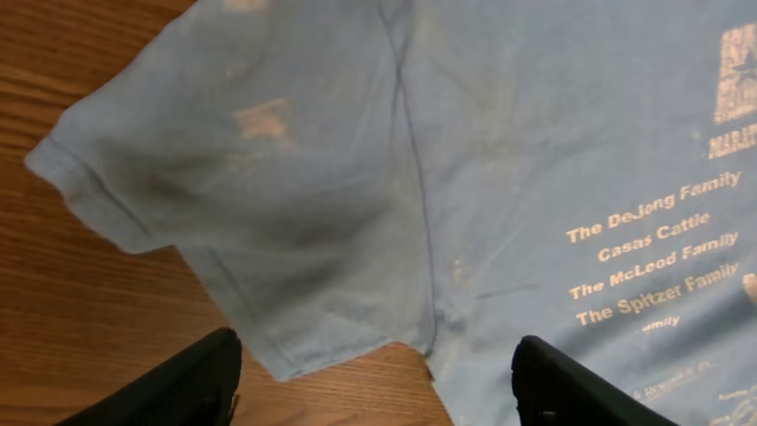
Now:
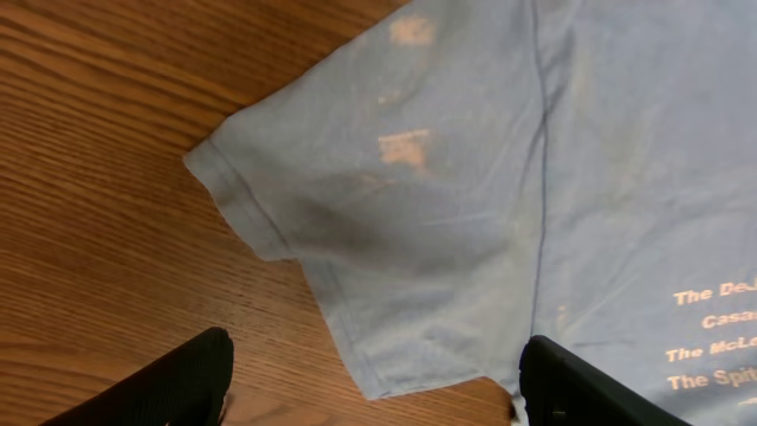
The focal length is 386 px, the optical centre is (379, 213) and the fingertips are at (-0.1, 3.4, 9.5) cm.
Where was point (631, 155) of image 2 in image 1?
[495, 100]
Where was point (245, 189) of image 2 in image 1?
[97, 183]
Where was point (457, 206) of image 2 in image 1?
[329, 172]
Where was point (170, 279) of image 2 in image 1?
[44, 290]
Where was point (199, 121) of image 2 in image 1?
[37, 118]
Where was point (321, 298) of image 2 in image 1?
[210, 286]
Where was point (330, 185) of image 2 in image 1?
[191, 167]
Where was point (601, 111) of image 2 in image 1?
[455, 59]
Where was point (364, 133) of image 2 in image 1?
[218, 109]
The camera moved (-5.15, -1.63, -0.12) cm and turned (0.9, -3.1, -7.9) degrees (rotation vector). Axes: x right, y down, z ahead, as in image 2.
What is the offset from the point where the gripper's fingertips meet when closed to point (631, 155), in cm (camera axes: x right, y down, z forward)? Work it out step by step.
Match in image 1: (495, 100)
Lens distortion: small
Without the rotation = (495, 100) rotated by (-0.9, 3.1, 7.9) degrees = (532, 123)
Shift in x = 532 − 631 = -99 px
Pixels from centre = 532 − 379 = 153 px
Depth = (focal length × move right − pixels from centre × move ahead) / shift = (386 × (-5.15) − 153 × (-0.12)) / (-99) = (-1987.9 − (-18.36)) / (-99) = -1969.54 / (-99) = 19.9 cm
Right of the camera = (x − centre x) × depth / focal length = (631 − 379) × 19.9 / 386 = 13.0 cm
Down from the camera = (y − centre y) × depth / focal length = (155 − 213) × 19.9 / 386 = -3.0 cm
Offset = (right, down, depth) − fingertips = (13.0, -3.0, 19.9) − (-0.1, 3.4, 9.5) = (13.1, -6.4, 10.4) cm
Between the fingers? no
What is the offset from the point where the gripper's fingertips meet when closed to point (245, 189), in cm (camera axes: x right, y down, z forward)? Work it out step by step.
Match in image 1: (97, 183)
Lens distortion: small
Without the rotation = (97, 183) rotated by (-0.9, 3.1, 7.9) degrees = (134, 154)
Shift in x = 134 − 245 = -111 px
Pixels from centre = 134 − 379 = -245 px
Depth = (focal length × move right − pixels from centre × move ahead) / shift = (386 × (-5.15) − (-245) × (-0.12)) / (-111) = (-1987.9 − 29.4) / (-111) = -2017.3 / (-111) = 18.2 cm
Right of the camera = (x − centre x) × depth / focal length = (245 − 379) × 18.2 / 386 = -6.3 cm
Down from the camera = (y − centre y) × depth / focal length = (189 − 213) × 18.2 / 386 = -1.1 cm
Offset = (right, down, depth) − fingertips = (-6.3, -1.1, 18.2) − (-0.1, 3.4, 9.5) = (-6.2, -4.5, 8.7) cm
Between the fingers? no
